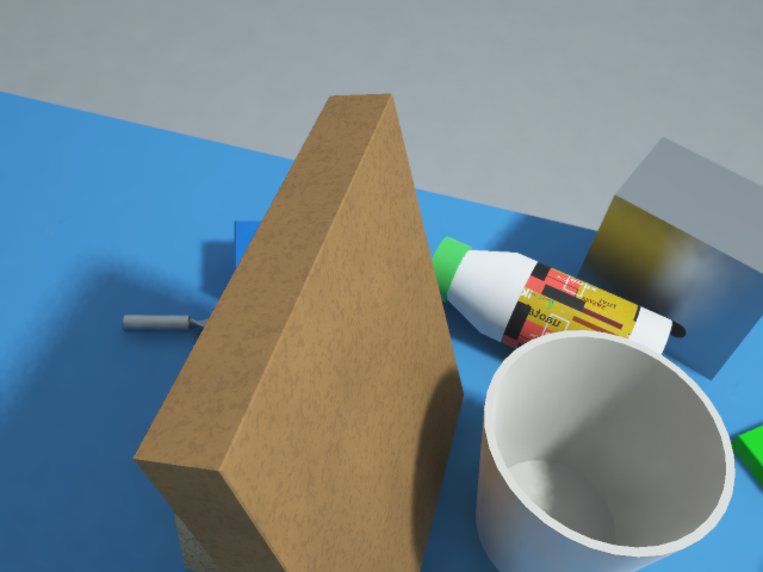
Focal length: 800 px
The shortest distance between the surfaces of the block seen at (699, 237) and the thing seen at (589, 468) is 7.5 cm.
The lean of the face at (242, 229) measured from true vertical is 89 deg.
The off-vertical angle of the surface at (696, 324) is 0 deg.
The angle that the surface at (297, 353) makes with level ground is 70 deg.
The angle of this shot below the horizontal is 50 deg.
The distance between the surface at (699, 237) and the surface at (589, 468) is 11.2 cm.
